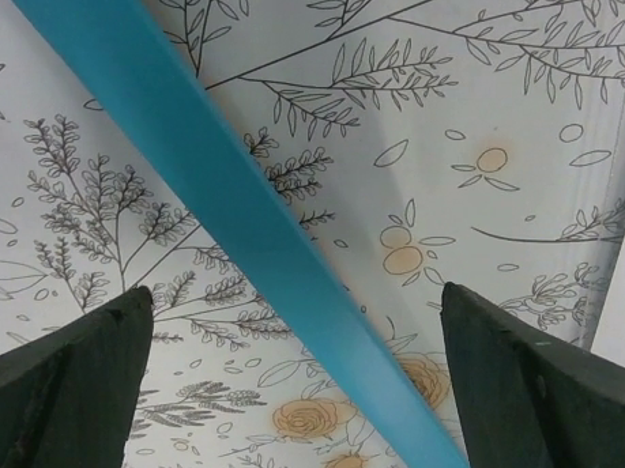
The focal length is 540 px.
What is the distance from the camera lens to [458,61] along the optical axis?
0.450 feet

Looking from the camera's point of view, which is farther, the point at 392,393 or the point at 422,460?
the point at 422,460

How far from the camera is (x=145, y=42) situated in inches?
4.72

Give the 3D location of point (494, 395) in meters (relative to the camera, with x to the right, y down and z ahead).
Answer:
(0.037, 0.033, 0.109)

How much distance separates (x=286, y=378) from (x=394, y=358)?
43mm

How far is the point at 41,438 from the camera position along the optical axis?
0.277 feet

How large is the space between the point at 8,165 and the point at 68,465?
0.09 m

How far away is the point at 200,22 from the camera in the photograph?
0.424 feet

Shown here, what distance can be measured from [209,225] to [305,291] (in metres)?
0.04

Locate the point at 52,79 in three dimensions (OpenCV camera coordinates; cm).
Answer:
(-6.7, -4.0, 13.6)

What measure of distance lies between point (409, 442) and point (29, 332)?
151 millimetres

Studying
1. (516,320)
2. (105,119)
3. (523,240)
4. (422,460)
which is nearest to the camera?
(516,320)

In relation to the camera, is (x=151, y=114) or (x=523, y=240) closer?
(x=151, y=114)

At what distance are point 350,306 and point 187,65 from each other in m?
0.09

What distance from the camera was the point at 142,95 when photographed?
0.417ft

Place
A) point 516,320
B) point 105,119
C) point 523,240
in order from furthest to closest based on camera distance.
point 523,240 → point 105,119 → point 516,320

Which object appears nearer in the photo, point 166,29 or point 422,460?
point 166,29

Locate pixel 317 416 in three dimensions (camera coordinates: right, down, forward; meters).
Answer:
(0.002, 0.075, 0.220)

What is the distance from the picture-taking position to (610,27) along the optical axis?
0.13 meters

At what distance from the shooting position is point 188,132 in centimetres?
13.4

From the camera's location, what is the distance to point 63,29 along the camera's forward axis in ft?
0.38

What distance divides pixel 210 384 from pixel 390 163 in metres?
0.11

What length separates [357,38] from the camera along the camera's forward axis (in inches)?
5.23
